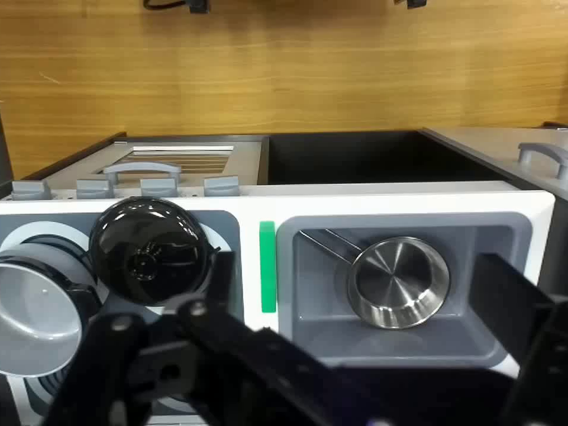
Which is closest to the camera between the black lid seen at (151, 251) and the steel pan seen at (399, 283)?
the black lid

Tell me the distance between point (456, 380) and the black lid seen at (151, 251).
about 378 mm

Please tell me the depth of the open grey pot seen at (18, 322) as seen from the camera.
about 466 mm

